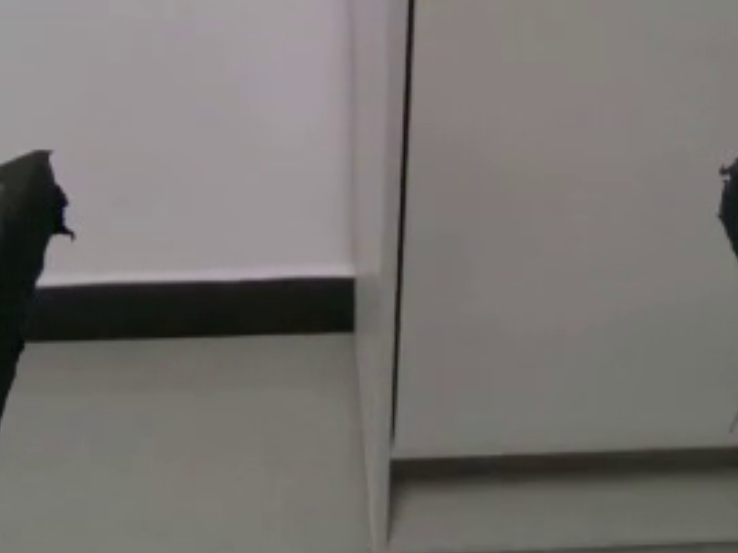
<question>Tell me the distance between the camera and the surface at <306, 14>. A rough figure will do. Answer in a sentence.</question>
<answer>The camera is separated from the surface at <306, 14> by 56 cm.</answer>
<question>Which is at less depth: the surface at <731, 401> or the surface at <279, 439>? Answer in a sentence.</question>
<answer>Of the two, the surface at <731, 401> and the surface at <279, 439>, the one nearest the camera is the surface at <731, 401>.</answer>
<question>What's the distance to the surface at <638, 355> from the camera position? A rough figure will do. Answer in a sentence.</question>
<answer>Measured from the camera, the surface at <638, 355> is 48 cm away.</answer>
